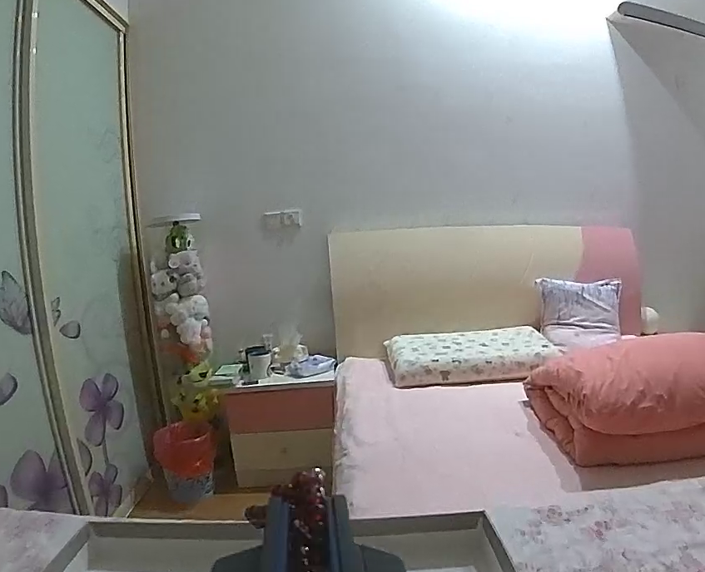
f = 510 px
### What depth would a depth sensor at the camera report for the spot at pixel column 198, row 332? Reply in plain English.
The photo places the spot at pixel column 198, row 332 at a depth of 2.12 m.

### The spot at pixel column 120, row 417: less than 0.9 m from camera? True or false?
False.

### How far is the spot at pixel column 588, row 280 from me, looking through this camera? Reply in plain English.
The depth of the spot at pixel column 588, row 280 is 2.24 m.

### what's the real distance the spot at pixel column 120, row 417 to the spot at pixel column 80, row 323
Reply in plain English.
distance from the spot at pixel column 120, row 417 to the spot at pixel column 80, row 323 is roughly 0.46 m

